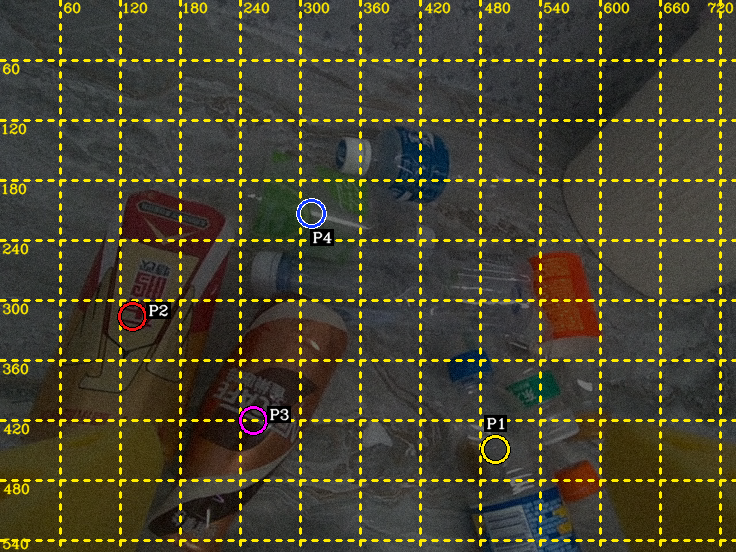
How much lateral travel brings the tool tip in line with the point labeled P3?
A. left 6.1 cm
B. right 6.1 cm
A.
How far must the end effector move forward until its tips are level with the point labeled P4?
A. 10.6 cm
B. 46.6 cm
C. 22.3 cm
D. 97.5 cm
C.
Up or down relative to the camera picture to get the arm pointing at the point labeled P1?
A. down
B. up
A.
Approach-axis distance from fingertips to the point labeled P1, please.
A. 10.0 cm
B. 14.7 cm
B.
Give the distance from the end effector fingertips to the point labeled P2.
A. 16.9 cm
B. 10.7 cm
A.
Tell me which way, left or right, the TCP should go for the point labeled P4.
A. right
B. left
B.
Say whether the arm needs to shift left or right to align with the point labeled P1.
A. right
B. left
A.
